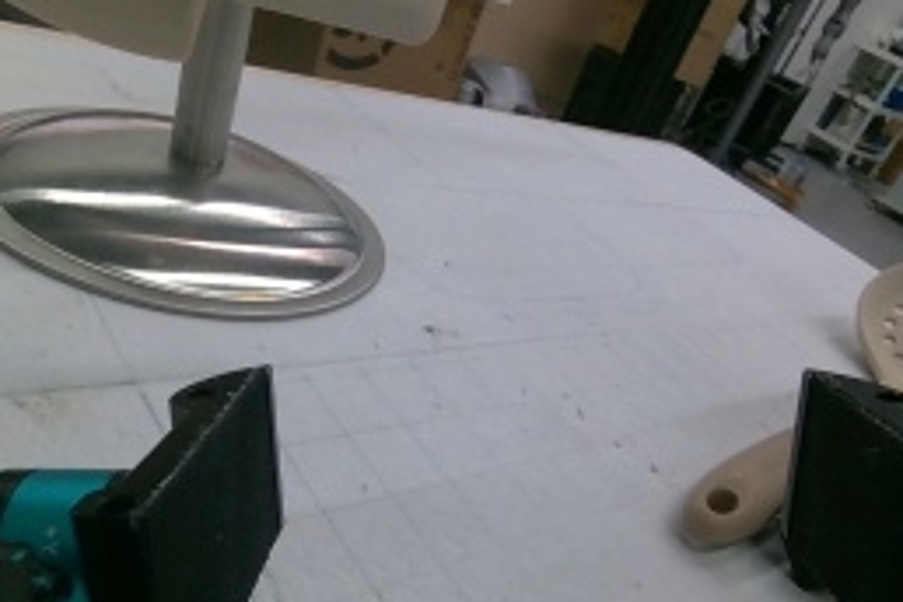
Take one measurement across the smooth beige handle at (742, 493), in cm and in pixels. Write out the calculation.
Real size ≈ 2.2 cm
Edge pixels: (723, 463), (765, 527)
Size in the image = √((765 - 723)² + (527 - 463)²) = 77 px
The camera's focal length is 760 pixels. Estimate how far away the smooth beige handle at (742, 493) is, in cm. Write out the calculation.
Distance from the camera = focal length · real size / size in the image = 760 · 2.2 / 77 = 21.7 cm
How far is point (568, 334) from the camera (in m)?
0.30
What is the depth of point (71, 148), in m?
0.26
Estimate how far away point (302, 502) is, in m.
0.18
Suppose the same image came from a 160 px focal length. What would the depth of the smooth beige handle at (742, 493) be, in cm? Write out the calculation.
Distance from the camera = focal length · real size / size in the image = 160 · 2.2 / 77 = 4.6 cm
